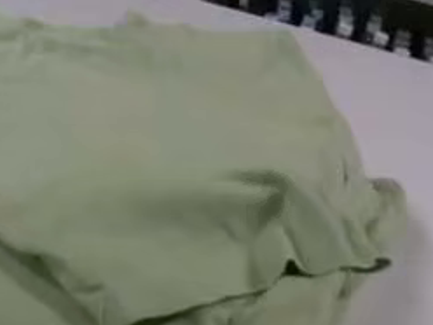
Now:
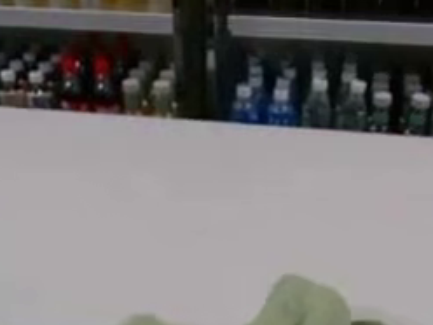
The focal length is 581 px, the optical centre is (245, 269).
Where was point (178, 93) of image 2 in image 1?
hidden
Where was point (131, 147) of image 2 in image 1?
[184, 21]
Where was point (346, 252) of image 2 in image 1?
[366, 135]
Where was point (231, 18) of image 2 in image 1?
out of view
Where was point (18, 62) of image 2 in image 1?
out of view
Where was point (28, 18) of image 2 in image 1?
out of view
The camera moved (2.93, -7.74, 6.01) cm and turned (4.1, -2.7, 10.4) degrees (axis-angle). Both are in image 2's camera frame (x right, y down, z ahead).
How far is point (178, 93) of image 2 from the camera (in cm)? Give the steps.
In image 1: hidden, so can't triangulate
Estimated depth ≈ 118.0 cm
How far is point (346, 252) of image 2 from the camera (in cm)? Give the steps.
In image 1: (366, 135)
Lens distortion: small
With the camera's turn undone = (366, 135) rotated by (-4.1, 2.7, -10.4) degrees = (370, 155)
Shift in y = 155 − 252 = -97 px
Pixels from centre = 155 − 269 = -114 px
Depth = (focal length × move down − pixels from centre × move ahead) ÷ shift = (581 × (-7.74) − (-114) × 6.01) ÷ (-97) = (-4496.94 − (-685.14)) ÷ (-97) = -3811.8 ÷ (-97) = 39.3 cm
